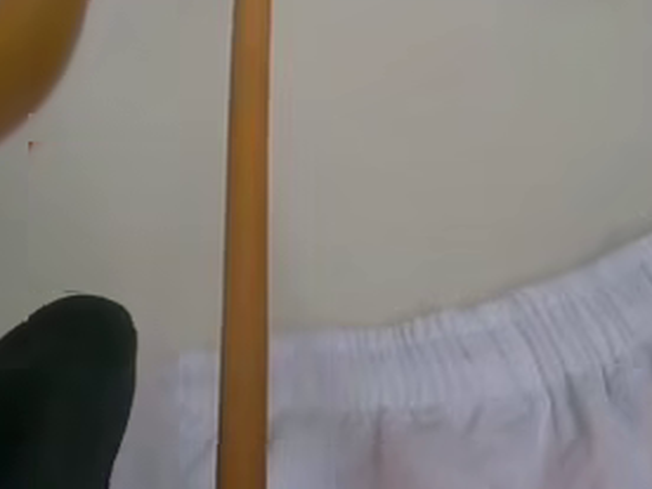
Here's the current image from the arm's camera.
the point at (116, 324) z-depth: 4 in.
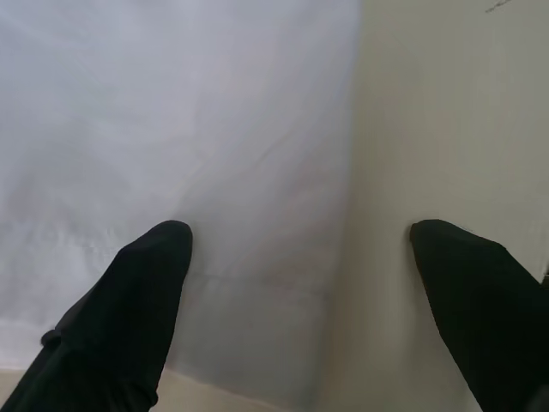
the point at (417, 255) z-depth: 4 in.
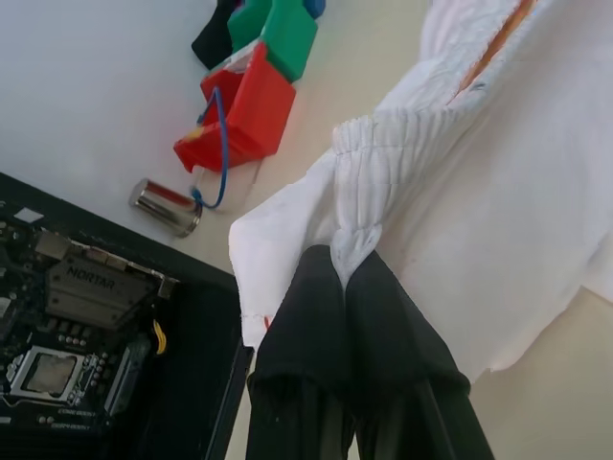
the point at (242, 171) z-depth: 20 in.
